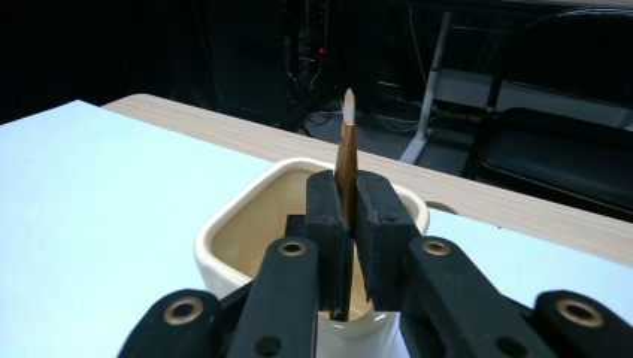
Operator: What's farther from the viewpoint: point column 402, row 15 or the cream cup at pixel column 247, row 224? Return JSON.
Robot: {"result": "point column 402, row 15"}
Operator: Camera-to-point column 220, row 84 range (centimetres)? Return JSON.
Robot: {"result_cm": 158.9}
Operator: If I'm looking through this camera, how far away is the thin brown stick at pixel column 347, row 149 (centimetres)? Return JSON.
Robot: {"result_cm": 9.7}
Operator: Estimate the distance from the camera to point column 172, row 32. [centimetres] Return JSON.
Robot: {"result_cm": 128.2}
Operator: Which one is more in the foreground, point column 517, row 70 or point column 454, row 225? Return JSON.
Robot: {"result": "point column 454, row 225"}
Operator: How much distance separates the camera from point column 530, row 261 (centimetres)? Return JSON.
Robot: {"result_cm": 25.5}
Operator: Distance of point column 97, row 18 from the lens (centimetres)? Return JSON.
Robot: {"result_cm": 119.8}
Operator: Please determine how far apart the cream cup at pixel column 247, row 224 and the thin brown stick at pixel column 347, row 149 are. [centimetres] Return JSON.
Robot: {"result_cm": 7.8}
